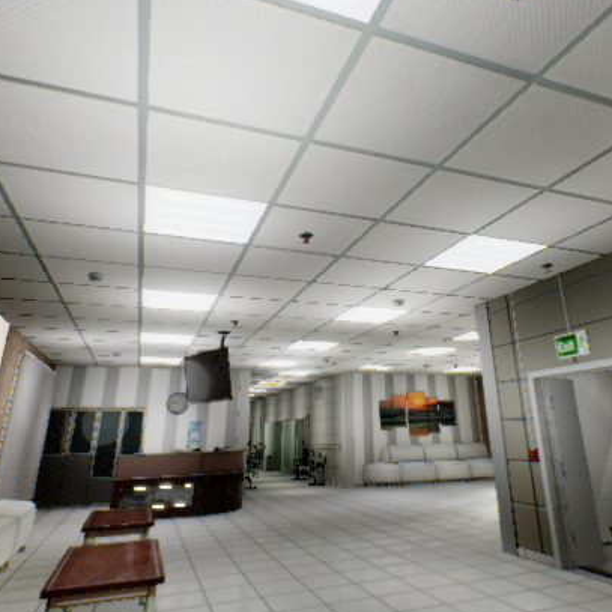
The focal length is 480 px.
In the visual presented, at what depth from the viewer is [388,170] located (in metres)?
3.41

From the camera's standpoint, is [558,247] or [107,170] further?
[558,247]

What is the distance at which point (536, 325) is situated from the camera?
6.07 metres

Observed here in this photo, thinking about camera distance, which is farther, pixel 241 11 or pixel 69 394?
pixel 69 394

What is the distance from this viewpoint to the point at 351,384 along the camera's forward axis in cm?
1556

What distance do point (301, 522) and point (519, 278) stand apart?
6.04 metres

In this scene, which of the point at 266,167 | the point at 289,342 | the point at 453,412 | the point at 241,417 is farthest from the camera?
the point at 453,412

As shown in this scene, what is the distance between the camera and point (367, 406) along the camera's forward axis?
15596mm

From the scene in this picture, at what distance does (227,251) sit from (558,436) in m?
4.62

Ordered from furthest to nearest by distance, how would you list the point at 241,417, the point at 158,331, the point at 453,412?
the point at 453,412 > the point at 241,417 > the point at 158,331

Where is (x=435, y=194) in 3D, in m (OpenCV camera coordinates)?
(1.06, -0.92, 3.77)

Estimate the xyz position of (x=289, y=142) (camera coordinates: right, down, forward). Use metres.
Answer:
(-0.10, -1.09, 3.09)

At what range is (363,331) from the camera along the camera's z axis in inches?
364

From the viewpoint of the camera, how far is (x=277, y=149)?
3185 millimetres

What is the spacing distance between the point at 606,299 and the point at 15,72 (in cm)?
557

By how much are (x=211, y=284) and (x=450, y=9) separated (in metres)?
4.78

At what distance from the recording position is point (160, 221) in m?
4.39

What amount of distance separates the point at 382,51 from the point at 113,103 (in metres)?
1.57

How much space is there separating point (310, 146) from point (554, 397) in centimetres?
488

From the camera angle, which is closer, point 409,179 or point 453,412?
point 409,179

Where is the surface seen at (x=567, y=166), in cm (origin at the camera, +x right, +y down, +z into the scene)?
(193, -103, 328)

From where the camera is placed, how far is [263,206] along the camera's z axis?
405 centimetres

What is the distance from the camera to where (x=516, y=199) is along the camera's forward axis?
12.5ft
